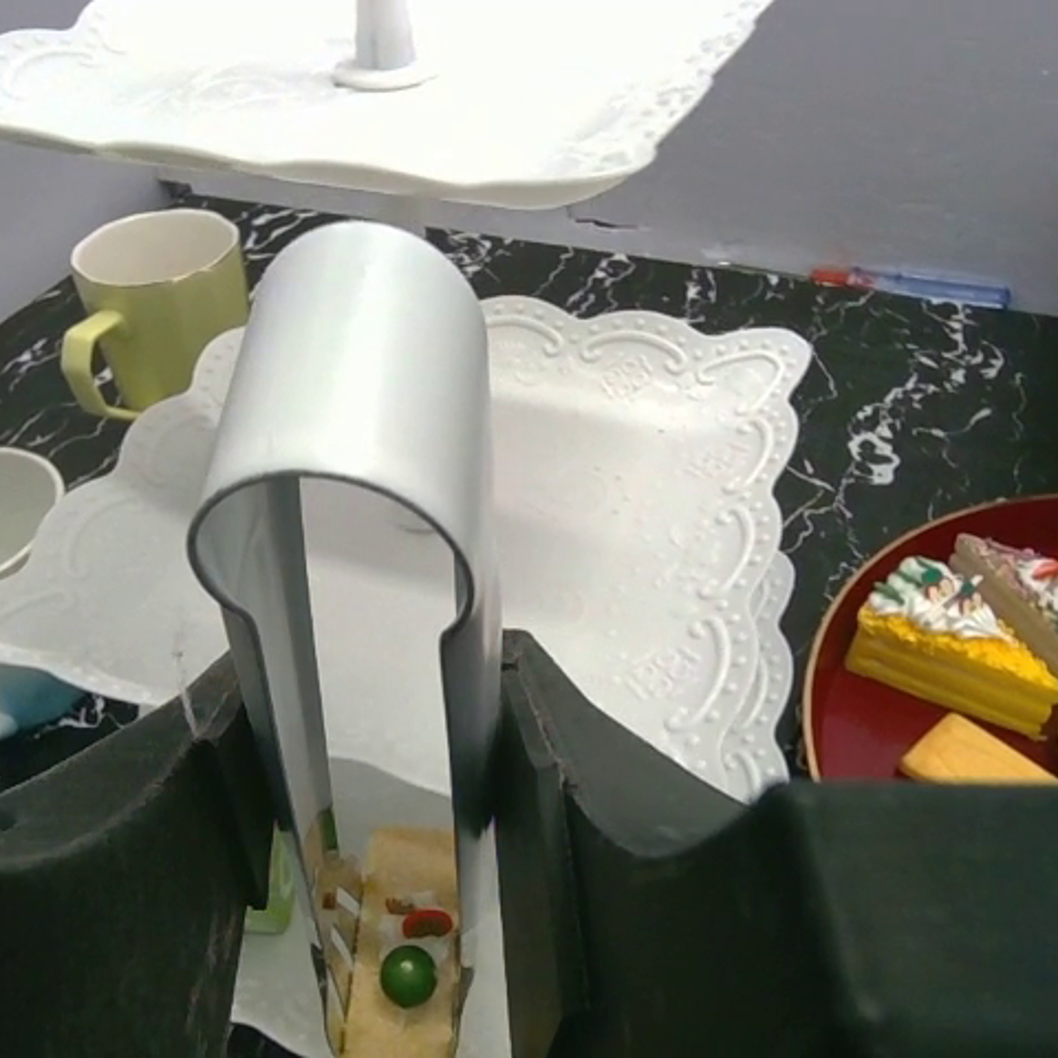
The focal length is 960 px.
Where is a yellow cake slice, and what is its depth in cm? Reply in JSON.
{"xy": [937, 644], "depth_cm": 35.6}
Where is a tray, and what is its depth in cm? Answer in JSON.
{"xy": [644, 419], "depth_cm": 29.9}
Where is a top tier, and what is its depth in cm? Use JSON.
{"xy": [184, 82], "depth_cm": 19.5}
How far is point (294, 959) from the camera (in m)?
0.308
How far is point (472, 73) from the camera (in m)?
0.193
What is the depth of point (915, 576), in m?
0.371
